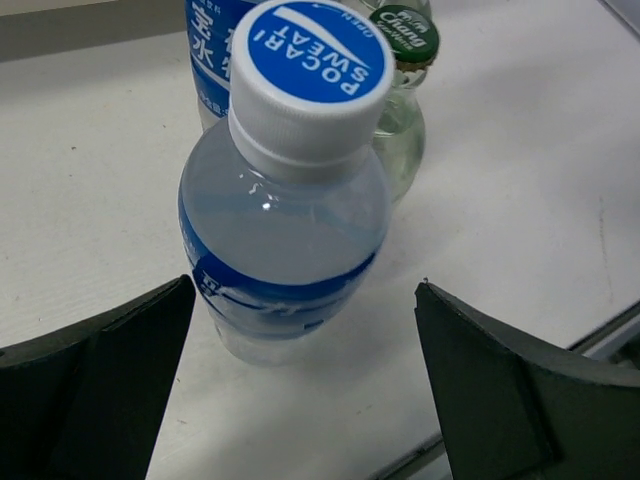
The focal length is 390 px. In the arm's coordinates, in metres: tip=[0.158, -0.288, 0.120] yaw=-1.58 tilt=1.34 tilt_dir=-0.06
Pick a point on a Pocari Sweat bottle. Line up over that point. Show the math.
Pocari Sweat bottle: pixel (286, 229)
Where the gripper would land: (303, 289)
Error right in the image ≈ -0.013 m
Error up in the image ≈ -0.007 m (as if seen from straight overhead; perspective puts the point's pixel above the landing spot)
Image right, in the arm's axes = (cos(yaw), sin(yaw)) = (cos(-1.58), sin(-1.58)) = (-0.009, -1.000)
Image up, in the arm's axes = (-sin(yaw), cos(yaw)) = (1.000, -0.009)
Move = error right × image right + error up × image up = -0.013 × (-0.009, -1.000) + (-0.007) × (1.000, -0.009) = (-0.007, 0.013) m
New position = tip + move = (0.158, -0.288) + (-0.007, 0.013) = (0.151, -0.275) m
Length of the move = √((-0.007)² + 0.013²) = 0.015 m
Lined up to begin with (within 0.02 m)? 0.015 < 0.02, so yes
